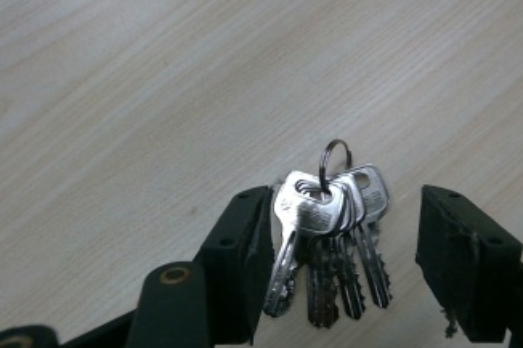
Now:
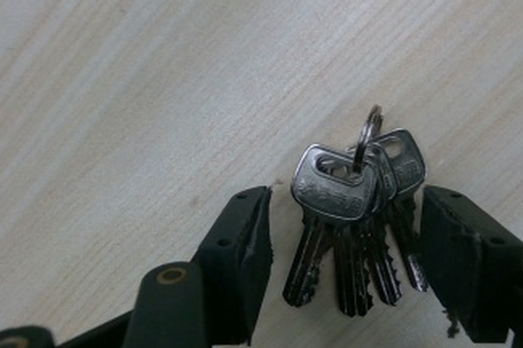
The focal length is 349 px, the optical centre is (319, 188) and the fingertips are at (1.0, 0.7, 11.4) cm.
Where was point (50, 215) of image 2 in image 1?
[67, 211]
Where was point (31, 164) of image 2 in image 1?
[62, 168]
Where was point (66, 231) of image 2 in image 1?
[77, 227]
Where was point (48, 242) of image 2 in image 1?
[58, 236]
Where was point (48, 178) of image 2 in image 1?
[74, 181]
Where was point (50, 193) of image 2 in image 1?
[72, 193]
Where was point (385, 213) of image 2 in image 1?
[352, 233]
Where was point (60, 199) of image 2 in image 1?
[79, 199]
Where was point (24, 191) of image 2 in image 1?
[50, 190]
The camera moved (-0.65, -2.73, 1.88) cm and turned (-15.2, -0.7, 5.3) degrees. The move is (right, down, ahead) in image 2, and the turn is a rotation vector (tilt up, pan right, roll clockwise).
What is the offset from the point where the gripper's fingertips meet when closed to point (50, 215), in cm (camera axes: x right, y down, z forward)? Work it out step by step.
In image 1: (67, 211)
Lens distortion: small
Corrected for the turn = (67, 211) rotated by (15.2, 0.7, -5.3) degrees = (70, 141)
Disparity in y = 141 − 215 = -74 px
Pixels from centre = 141 − 188 = -47 px
Depth = (focal length × move down − pixels from centre × move ahead) ÷ disparity = (349 × (-2.73) − (-47) × 1.88) ÷ (-74) = (-952.77 − (-88.36)) ÷ (-74) = -864.41 ÷ (-74) = 11.7 cm
Right of the camera = (x − centre x) × depth ÷ focal length = (50 − 319) × 11.7 ÷ 349 = -9.0 cm
Down from the camera = (y − centre y) × depth ÷ focal length = (215 − 188) × 11.7 ÷ 349 = 0.9 cm
From the fingertips = (right, down, depth) − fingertips = (-9.0, 0.9, 11.7) − (1.0, 0.7, 11.4) = (-10.0, 0.2, 0.3) cm
If I closed now, would that point be between the fingertips? no
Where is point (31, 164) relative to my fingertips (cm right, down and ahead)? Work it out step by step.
In image 1: (62, 168)
Lens distortion: small
Corrected for the turn = (62, 168) rotated by (15.2, 0.7, -5.3) degrees = (53, 97)
Disparity in y = 97 − 164 = -67 px
Pixels from centre = 97 − 188 = -91 px
Depth = (focal length × move down − pixels from centre × move ahead) ÷ disparity = (349 × (-2.73) − (-91) × 1.88) ÷ (-67) = (-952.77 − (-171.08)) ÷ (-67) = -781.69 ÷ (-67) = 11.7 cm
Right of the camera = (x − centre x) × depth ÷ focal length = (31 − 319) × 11.7 ÷ 349 = -9.7 cm
Down from the camera = (y − centre y) × depth ÷ focal length = (164 − 188) × 11.7 ÷ 349 = -0.8 cm
From the fingertips = (right, down, depth) − fingertips = (-9.7, -0.8, 11.7) − (1.0, 0.7, 11.4) = (-10.7, -1.5, 0.3) cm
If I closed now, would that point be between the fingertips? no
